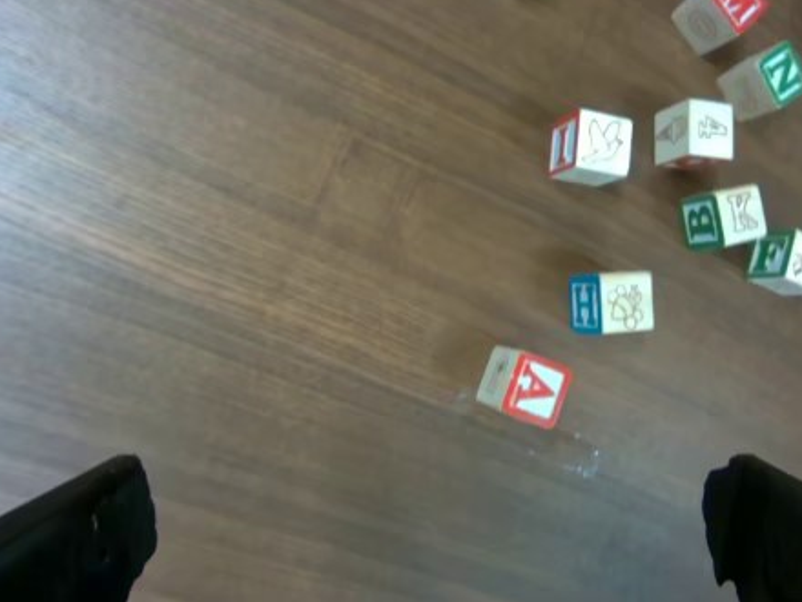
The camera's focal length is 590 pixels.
Distance from the claw tips to the green-lettered cube at (x=722, y=214) is estimated at 27.2 centimetres.
